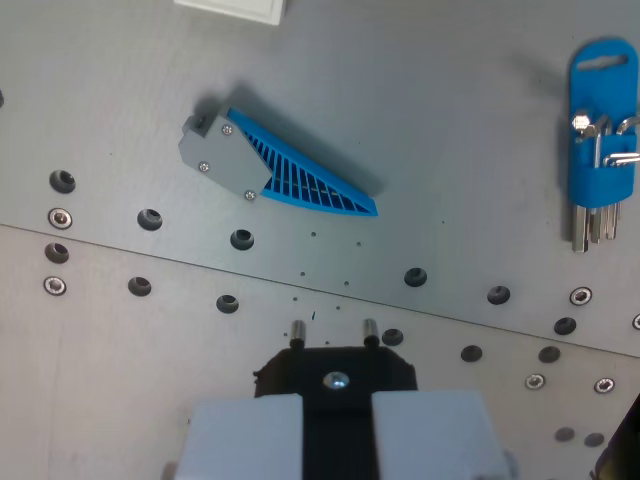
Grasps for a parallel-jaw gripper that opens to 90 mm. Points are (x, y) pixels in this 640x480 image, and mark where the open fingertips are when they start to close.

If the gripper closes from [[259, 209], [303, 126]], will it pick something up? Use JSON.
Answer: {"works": true}

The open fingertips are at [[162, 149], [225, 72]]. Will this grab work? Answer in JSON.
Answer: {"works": false, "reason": "off_balance"}

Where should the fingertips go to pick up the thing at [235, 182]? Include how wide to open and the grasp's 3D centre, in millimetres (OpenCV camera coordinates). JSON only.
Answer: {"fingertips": [[257, 203], [303, 135]], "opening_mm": 61, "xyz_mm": [-30, -58, 428]}

